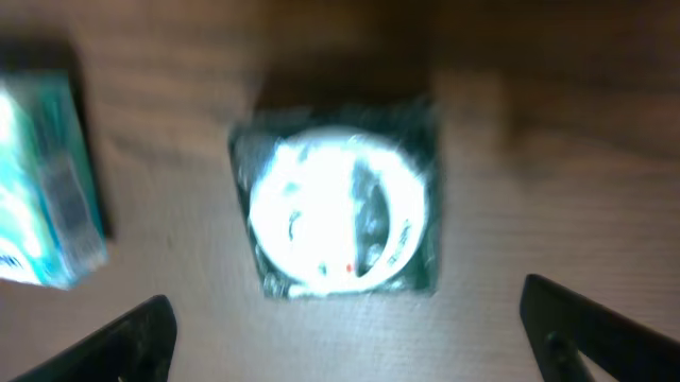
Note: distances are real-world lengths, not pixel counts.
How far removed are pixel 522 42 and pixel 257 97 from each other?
0.088 m

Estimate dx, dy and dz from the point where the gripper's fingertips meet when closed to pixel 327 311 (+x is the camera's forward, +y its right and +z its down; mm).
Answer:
(60, -4, 20)

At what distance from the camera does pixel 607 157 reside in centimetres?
11.6

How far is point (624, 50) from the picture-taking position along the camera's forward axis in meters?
0.104

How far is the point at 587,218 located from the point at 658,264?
0.035 m

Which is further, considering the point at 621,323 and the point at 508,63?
the point at 508,63

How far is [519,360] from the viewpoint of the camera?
0.503 ft

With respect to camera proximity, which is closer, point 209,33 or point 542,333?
point 542,333

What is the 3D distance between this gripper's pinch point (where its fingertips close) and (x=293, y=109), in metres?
0.070

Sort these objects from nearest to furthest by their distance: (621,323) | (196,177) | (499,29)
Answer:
(621,323) < (499,29) < (196,177)

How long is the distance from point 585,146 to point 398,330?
103 mm

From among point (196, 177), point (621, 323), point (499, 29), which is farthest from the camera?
point (196, 177)

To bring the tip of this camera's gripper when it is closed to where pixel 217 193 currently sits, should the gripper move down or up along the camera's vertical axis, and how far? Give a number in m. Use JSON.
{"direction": "up", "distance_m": 0.033}

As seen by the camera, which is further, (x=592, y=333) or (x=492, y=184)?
(x=492, y=184)

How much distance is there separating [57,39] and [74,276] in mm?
87

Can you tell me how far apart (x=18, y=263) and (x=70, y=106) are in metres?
0.059

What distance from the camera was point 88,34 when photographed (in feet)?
0.391

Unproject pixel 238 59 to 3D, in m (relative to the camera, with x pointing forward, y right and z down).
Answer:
(0.117, -0.034, -0.044)

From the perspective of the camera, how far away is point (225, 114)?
0.410 feet

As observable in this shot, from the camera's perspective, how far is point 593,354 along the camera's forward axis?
6.8 cm

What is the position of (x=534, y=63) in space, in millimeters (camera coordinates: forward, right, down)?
(108, 63, -40)

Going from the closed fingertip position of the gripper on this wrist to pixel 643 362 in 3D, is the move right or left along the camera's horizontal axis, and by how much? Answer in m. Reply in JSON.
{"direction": "right", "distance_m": 0.052}

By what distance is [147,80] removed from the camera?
0.404 feet

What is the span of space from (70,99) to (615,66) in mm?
181

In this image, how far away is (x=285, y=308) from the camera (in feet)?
0.513

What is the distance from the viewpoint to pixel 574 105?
111 millimetres

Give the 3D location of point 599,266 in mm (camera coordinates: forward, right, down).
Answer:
(132, 102, 30)
